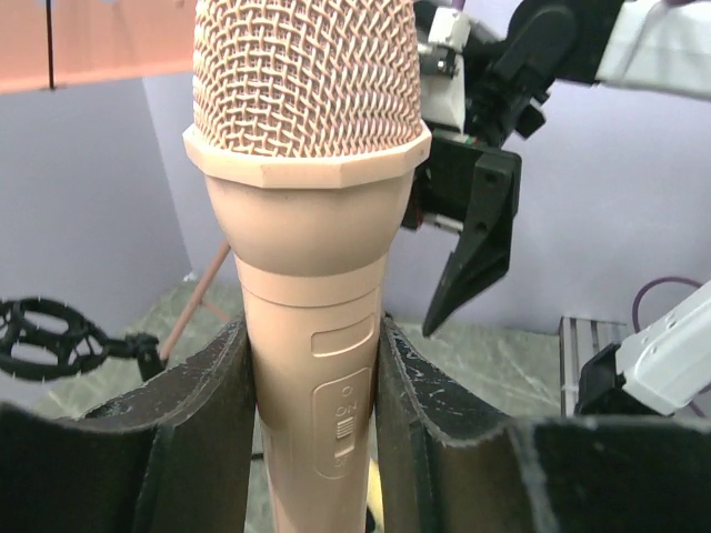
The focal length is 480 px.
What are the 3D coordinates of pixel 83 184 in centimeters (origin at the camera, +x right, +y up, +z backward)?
(-41.6, 12.5, -71.7)

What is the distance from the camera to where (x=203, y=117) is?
0.09m

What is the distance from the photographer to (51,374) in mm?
326

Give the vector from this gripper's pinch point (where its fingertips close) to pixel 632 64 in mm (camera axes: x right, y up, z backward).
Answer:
(190, 149, -165)

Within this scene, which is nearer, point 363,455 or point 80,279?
point 363,455

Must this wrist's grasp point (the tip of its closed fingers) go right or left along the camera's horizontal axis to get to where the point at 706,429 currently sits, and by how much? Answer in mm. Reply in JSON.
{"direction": "right", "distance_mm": 36}

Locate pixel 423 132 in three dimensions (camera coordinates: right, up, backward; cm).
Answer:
(1.4, 2.8, -9.9)

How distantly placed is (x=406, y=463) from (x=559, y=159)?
669mm

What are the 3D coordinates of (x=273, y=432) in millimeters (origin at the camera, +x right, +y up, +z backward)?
(-22, -44, -126)

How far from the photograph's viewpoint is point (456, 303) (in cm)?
32.9

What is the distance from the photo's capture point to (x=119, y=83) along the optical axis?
2.492ft

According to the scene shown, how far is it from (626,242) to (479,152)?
0.50 metres

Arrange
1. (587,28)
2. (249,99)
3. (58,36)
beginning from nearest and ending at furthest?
(249,99) < (587,28) < (58,36)

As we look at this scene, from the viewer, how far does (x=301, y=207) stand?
0.09 metres

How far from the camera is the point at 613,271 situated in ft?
2.34

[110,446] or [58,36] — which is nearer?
[110,446]

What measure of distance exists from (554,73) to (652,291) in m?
0.51

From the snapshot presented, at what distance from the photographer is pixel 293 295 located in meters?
0.10

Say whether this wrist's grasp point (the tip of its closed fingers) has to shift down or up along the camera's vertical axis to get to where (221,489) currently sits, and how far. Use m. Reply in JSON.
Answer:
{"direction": "down", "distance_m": 0.021}

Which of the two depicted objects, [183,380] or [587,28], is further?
[587,28]

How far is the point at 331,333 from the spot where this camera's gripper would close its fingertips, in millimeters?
41

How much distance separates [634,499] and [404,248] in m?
0.76

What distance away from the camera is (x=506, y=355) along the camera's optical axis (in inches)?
28.01

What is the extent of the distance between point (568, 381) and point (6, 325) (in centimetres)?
64.0

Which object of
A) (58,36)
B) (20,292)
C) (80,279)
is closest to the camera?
(58,36)

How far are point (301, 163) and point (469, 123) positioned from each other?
27.5cm

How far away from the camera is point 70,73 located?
14.65 inches
